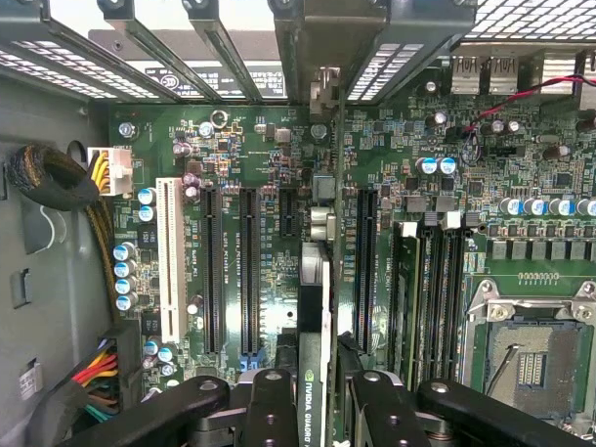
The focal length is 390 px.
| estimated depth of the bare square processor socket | 21.1 centimetres |
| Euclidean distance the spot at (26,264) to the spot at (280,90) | 12.9 centimetres |
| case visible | YES |
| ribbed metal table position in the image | ribbed metal table not found |
